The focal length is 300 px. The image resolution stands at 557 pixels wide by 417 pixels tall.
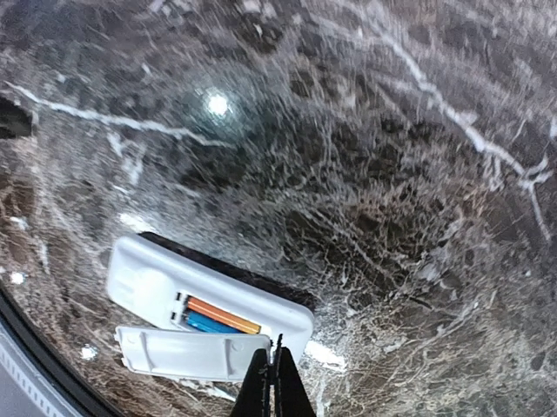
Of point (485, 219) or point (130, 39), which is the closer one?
point (485, 219)

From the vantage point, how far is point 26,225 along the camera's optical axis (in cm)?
20.7

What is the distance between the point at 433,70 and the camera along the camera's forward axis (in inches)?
5.84

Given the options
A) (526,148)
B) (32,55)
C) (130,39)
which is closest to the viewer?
(526,148)

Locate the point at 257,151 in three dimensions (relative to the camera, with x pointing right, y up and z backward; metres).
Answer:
(-0.008, 0.033, -0.169)

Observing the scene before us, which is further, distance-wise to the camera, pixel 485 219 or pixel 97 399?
pixel 97 399

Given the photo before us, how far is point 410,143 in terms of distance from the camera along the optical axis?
6.05 inches

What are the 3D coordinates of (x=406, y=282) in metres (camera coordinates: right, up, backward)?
(0.079, -0.043, -0.157)

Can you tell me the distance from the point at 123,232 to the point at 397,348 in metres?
0.194

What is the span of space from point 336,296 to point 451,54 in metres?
0.166

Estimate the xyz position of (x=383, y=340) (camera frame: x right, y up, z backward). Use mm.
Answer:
(69, -80, -161)

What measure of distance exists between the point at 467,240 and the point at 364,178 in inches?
2.94

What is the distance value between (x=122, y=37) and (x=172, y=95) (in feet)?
0.250

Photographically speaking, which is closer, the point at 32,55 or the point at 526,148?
the point at 526,148

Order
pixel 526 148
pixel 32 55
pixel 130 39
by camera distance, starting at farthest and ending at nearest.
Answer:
pixel 32 55
pixel 130 39
pixel 526 148

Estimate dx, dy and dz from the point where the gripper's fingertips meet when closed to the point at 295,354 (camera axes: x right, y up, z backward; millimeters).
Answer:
(14, -29, -58)

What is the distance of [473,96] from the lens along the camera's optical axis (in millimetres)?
145

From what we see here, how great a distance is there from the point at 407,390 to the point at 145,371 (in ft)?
0.535

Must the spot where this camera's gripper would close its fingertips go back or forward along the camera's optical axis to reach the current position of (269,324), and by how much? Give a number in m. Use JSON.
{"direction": "forward", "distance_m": 0.058}

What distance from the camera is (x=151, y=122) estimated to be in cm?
17.9

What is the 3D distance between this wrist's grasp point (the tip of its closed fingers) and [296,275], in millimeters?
77

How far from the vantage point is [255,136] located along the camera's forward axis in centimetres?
16.8

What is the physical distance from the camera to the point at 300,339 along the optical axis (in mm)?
150

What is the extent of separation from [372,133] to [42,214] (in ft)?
0.849

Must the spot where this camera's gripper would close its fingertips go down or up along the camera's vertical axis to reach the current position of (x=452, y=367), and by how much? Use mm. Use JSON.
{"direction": "down", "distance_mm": 53}

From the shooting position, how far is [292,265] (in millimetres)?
168

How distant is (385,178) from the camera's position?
0.157 m
